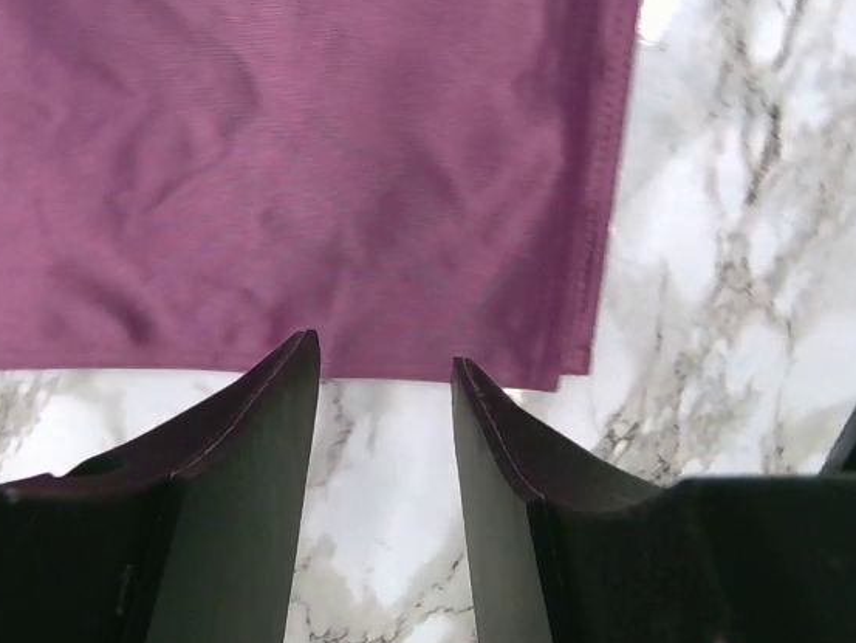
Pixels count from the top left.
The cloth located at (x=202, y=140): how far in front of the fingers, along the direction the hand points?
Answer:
Close to 81 mm.
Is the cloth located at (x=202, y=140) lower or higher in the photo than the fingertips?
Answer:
In the photo, the cloth located at (x=202, y=140) appears higher than the fingertips.
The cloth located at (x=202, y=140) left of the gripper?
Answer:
yes
